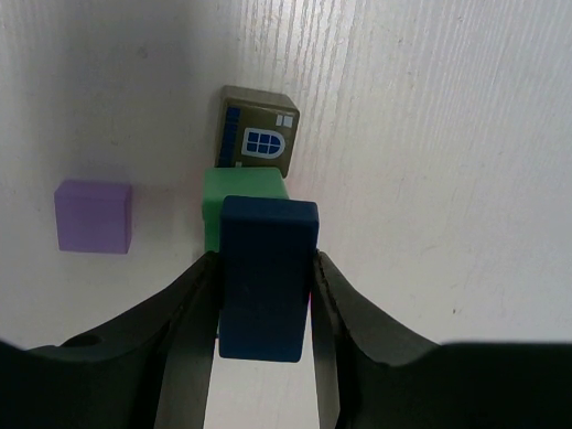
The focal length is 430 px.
- Which would the camera see as farther away: the green block at pixel 245,185 or the spot at pixel 68,222?
- The spot at pixel 68,222 is farther.
- Can you see whether the spot at pixel 386,322 or the dark blue block at pixel 267,277 is farther from the camera?
- The dark blue block at pixel 267,277 is further.
- Find the real distance, not the image one, between the green block at pixel 245,185 and the dark blue block at pixel 267,277.
- Straight line: 35 mm.
- I'm trying to figure out how much farther back the spot at pixel 418,104 is than the spot at pixel 239,206. Any idea?
- 63 mm behind.
